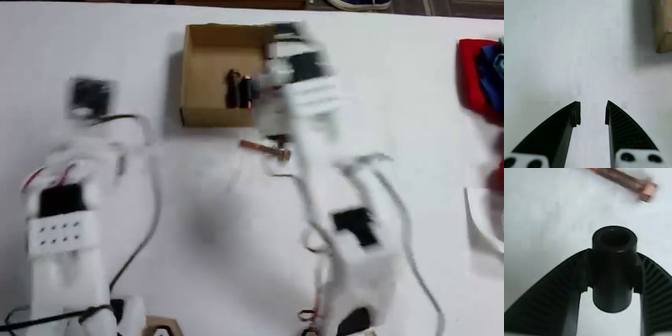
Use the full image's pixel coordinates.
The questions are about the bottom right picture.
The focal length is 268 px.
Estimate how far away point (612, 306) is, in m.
0.132
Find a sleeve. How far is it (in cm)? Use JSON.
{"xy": [613, 277], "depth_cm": 12.2}
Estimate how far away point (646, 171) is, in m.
0.195
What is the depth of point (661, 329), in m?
0.085
